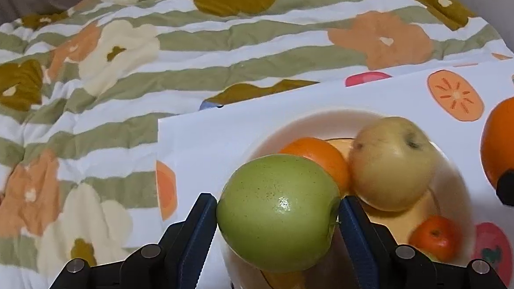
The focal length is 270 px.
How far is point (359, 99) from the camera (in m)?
0.290
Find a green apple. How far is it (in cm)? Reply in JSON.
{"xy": [277, 207], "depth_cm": 10.0}
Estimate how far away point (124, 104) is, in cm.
54.2
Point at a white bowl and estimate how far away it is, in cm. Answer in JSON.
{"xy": [328, 124], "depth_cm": 23.7}
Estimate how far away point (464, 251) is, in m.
0.156
